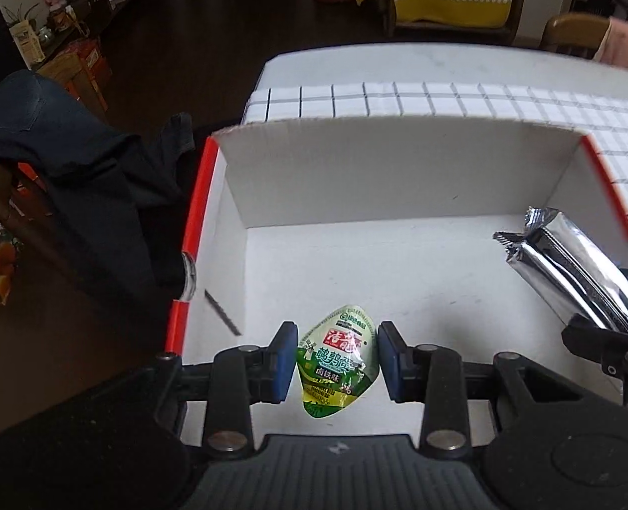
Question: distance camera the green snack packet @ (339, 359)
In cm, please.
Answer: 14.1 cm

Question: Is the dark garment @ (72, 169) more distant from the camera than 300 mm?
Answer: Yes

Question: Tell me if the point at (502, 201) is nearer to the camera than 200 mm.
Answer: No

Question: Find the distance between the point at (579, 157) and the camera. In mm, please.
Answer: 223 mm

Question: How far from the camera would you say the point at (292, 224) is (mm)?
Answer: 319 mm

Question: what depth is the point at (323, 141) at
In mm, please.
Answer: 244 mm

